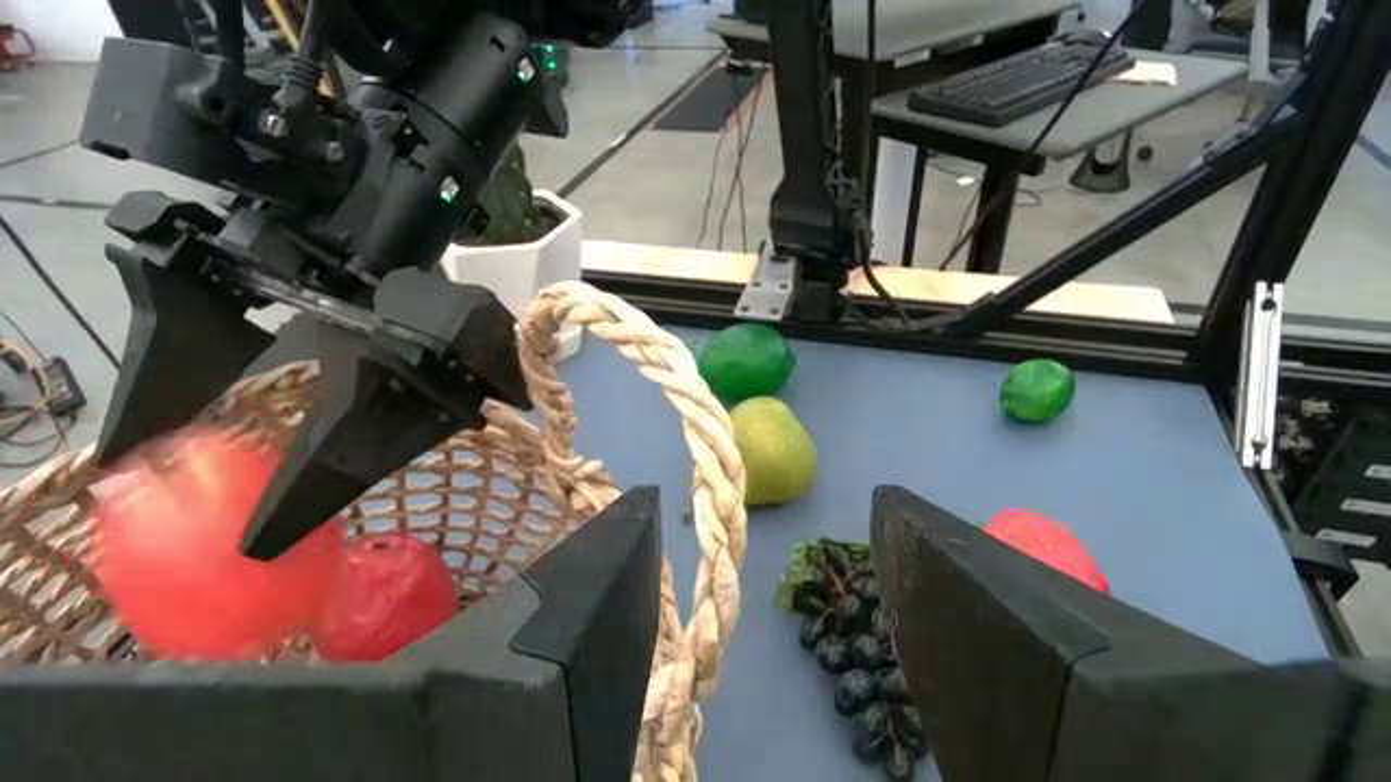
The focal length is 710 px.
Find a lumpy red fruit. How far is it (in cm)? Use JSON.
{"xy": [209, 604], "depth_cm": 21.9}
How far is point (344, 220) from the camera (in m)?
0.233
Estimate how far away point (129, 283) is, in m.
0.250
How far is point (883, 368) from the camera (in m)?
0.680
